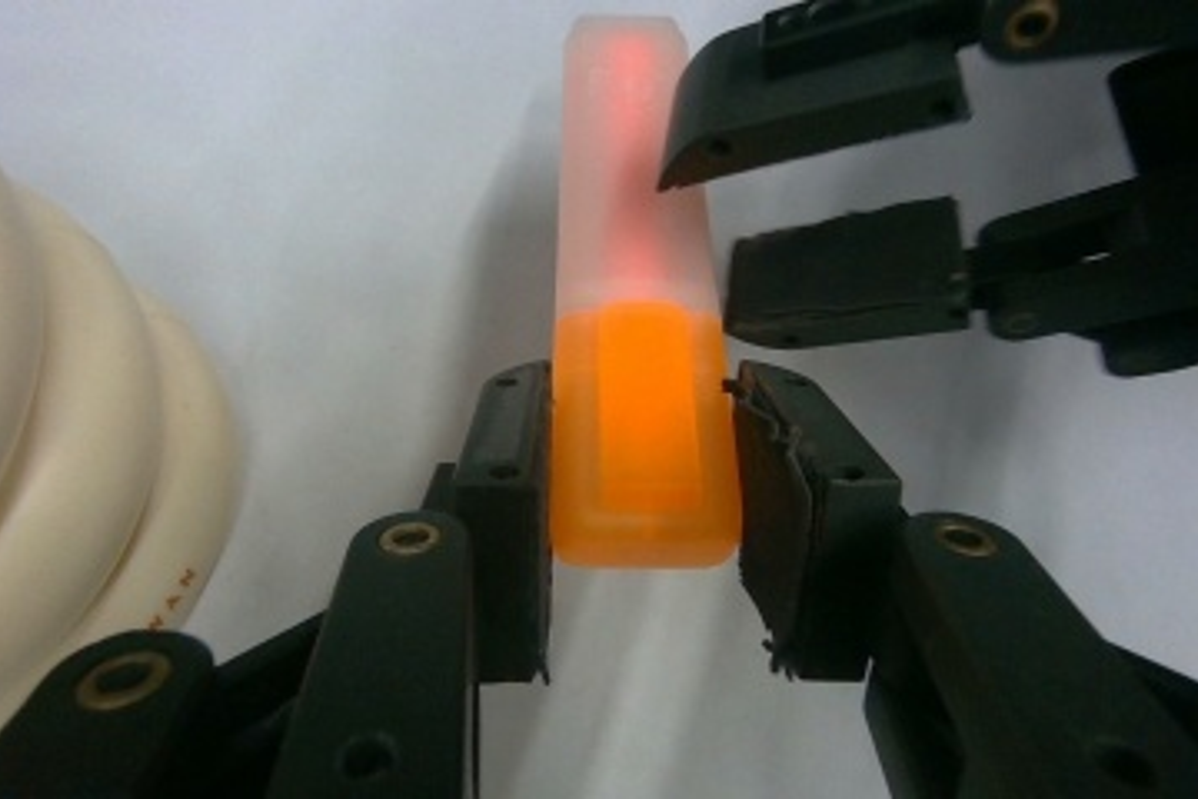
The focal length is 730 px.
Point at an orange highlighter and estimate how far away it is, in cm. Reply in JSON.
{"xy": [643, 451], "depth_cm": 8.4}
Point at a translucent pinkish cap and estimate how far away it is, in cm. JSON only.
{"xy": [627, 151], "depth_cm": 10.8}
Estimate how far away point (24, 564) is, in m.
0.10
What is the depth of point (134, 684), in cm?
5.8
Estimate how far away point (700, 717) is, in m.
0.15
